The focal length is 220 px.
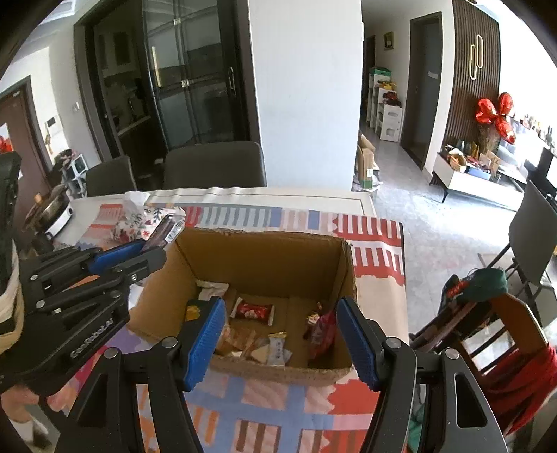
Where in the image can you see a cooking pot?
(53, 213)

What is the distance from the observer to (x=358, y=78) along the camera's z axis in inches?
37.14

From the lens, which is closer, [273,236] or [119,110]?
[273,236]

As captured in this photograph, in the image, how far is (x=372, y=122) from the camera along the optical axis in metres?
3.262

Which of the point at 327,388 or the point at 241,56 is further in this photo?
the point at 241,56

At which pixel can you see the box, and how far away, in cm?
[264, 259], 28.0 cm

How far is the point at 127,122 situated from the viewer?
2.100 m

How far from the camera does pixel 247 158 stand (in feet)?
2.084

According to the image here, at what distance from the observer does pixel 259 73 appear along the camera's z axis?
0.999m

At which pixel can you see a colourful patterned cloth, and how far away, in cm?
(278,414), 21.0 cm

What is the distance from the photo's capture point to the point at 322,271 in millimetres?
277

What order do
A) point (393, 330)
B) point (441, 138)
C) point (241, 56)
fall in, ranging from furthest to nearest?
point (441, 138), point (241, 56), point (393, 330)

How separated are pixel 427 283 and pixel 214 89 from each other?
1872 millimetres

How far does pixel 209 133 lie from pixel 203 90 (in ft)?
1.094

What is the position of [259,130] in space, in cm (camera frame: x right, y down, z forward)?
(-11.5, -59.1, 124.5)

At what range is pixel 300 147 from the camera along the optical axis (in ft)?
4.243

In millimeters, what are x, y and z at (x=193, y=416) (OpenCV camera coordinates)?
(-124, 267, 203)

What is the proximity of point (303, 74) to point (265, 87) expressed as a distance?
0.227m

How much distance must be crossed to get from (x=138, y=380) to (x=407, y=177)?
2.591m

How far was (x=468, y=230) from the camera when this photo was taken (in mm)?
1427
